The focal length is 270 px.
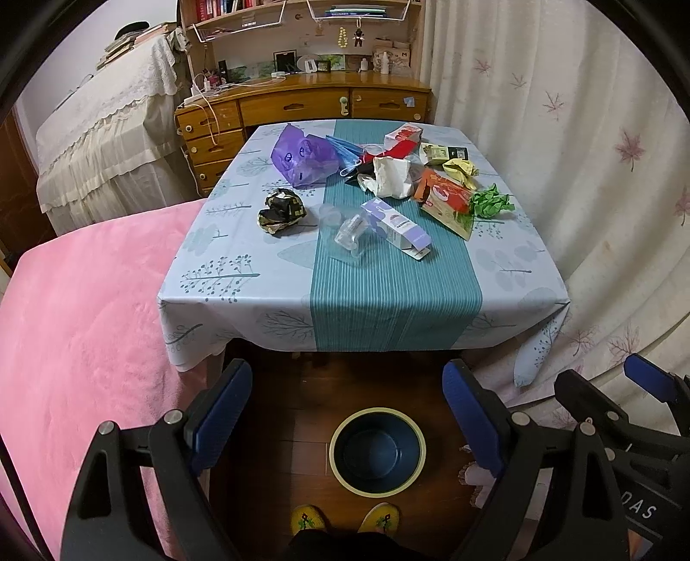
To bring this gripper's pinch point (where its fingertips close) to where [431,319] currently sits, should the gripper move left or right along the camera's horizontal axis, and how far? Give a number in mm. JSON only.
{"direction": "right", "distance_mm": 118}

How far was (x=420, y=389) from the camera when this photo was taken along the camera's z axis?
33.94 inches

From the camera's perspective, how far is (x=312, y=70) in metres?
1.068

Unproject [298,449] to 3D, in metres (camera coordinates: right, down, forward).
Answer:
(-0.149, 0.516, 0.753)

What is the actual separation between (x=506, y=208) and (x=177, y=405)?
2.341 ft

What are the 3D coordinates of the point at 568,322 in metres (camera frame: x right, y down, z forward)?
(0.398, 0.054, 0.345)

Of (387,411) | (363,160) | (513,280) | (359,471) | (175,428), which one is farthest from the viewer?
(359,471)

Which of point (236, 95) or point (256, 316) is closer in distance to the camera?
point (256, 316)

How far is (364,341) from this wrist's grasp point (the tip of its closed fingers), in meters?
0.267

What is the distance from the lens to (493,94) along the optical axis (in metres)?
0.470

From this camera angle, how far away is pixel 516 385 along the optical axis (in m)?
0.451

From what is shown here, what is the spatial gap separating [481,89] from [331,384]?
108.5cm

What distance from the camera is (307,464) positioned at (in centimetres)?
72.5

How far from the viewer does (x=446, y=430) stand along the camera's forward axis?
76.9 cm

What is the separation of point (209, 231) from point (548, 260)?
58.7 centimetres

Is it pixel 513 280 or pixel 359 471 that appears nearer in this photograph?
pixel 513 280

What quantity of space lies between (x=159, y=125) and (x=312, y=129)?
917 mm

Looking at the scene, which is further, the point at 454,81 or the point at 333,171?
the point at 454,81

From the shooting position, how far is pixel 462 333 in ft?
1.236

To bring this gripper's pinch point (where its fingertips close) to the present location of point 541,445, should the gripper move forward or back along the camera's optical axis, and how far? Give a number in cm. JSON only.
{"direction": "back", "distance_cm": 7.7}

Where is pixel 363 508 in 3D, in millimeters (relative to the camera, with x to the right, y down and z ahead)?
(62, 683, 635)

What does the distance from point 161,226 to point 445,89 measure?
3.517ft

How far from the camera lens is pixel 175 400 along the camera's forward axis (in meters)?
0.404

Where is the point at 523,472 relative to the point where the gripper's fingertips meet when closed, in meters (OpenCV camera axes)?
(0.048, 0.013, -0.084)

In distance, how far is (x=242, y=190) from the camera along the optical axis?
18.47 inches

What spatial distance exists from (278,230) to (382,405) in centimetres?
69.2

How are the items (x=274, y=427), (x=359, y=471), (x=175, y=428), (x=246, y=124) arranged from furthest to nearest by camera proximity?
1. (x=246, y=124)
2. (x=274, y=427)
3. (x=359, y=471)
4. (x=175, y=428)
